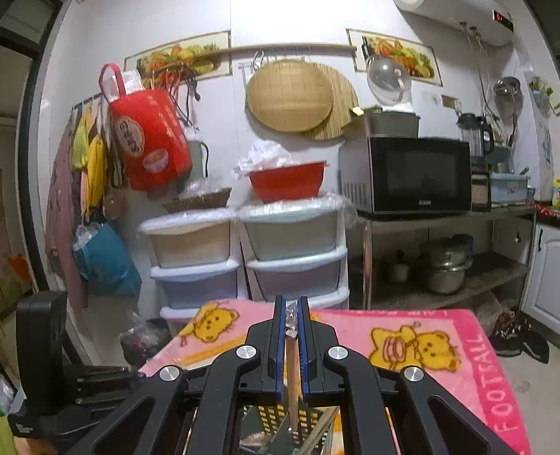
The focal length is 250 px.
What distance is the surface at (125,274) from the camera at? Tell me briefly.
Approximately 0.965 m.
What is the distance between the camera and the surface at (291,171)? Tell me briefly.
Around 0.759 m.
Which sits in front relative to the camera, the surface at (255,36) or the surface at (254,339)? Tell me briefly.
The closer one is the surface at (254,339).
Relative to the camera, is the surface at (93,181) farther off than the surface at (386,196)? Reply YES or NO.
YES
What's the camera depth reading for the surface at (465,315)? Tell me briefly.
Somewhere near 0.496 m.
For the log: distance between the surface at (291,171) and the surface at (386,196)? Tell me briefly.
0.319 m
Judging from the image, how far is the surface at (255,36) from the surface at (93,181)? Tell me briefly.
~1.036 m
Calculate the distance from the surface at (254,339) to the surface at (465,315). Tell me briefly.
About 0.685 m apart.
